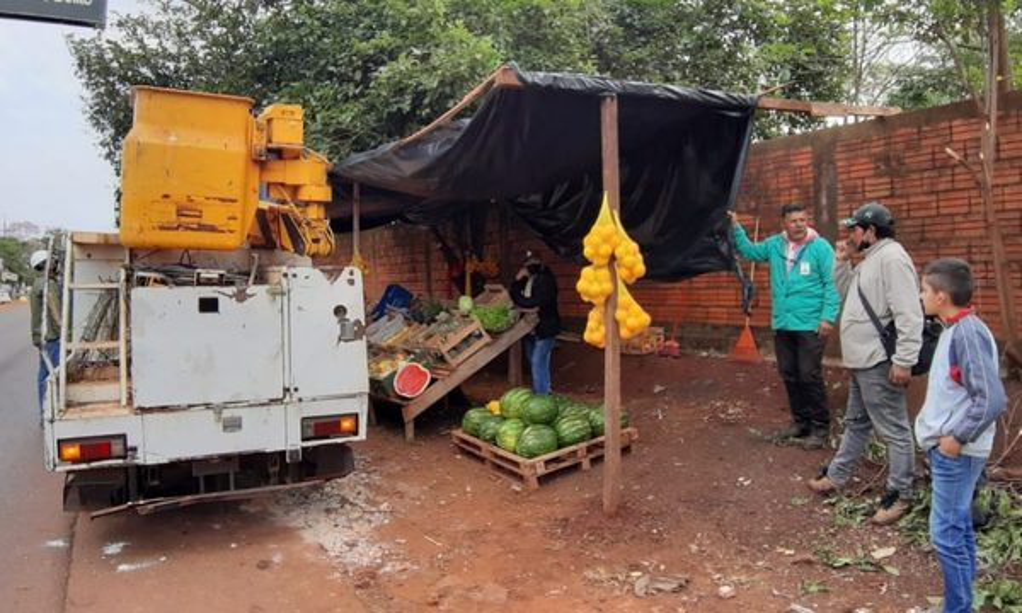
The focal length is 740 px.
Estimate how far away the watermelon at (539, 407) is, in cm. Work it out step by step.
Edge pixels: (522, 409), (558, 409)
Actual span ≈ 31.5 cm
Span in pixels = 558 - 522 = 36 px
Distance = focal length · actual span / span in pixels = 740 · 31.5 / 36 = 647.5 cm
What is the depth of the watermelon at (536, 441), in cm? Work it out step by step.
Edge pixels: (516, 442), (558, 442)
Actual span ≈ 34.8 cm
Span in pixels = 558 - 516 = 42 px
Distance = focal length · actual span / span in pixels = 740 · 34.8 / 42 = 613.1 cm
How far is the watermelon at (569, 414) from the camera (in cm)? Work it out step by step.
Edge pixels: (551, 425), (590, 419)
Actual span ≈ 34.9 cm
Span in pixels = √((590 - 551)² + (425 - 419)²) = 39 px
Distance = focal length · actual span / span in pixels = 740 · 34.9 / 39 = 662.2 cm
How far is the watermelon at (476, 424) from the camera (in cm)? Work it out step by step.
Edge pixels: (483, 407), (469, 434)
Actual span ≈ 29.4 cm
Span in pixels = √((483 - 469)² + (434 - 407)²) = 30 px
Distance = focal length · actual span / span in pixels = 740 · 29.4 / 30 = 725.2 cm
